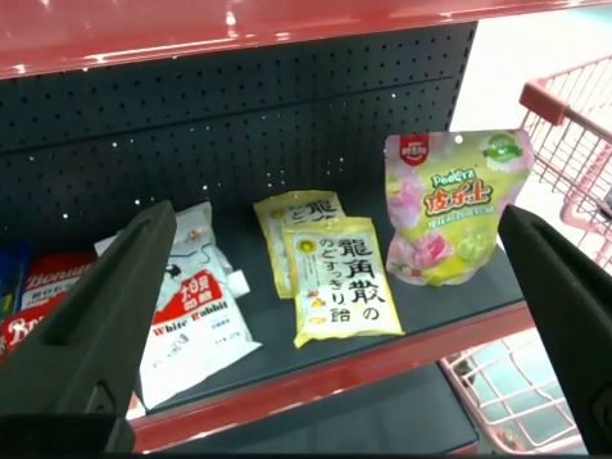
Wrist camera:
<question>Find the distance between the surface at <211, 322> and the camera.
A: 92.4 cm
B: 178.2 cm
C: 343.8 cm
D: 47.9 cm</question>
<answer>D</answer>
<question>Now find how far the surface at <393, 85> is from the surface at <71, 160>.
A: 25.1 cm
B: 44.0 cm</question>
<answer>B</answer>
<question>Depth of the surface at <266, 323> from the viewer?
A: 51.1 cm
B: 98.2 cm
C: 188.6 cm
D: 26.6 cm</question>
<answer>A</answer>
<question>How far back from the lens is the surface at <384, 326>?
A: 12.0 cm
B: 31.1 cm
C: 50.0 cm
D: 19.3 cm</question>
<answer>C</answer>
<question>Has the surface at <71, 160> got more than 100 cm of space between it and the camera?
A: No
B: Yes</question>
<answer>A</answer>
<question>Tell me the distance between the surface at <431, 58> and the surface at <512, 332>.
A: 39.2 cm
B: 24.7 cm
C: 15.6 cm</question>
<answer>A</answer>
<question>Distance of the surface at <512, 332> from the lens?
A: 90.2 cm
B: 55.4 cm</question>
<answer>B</answer>
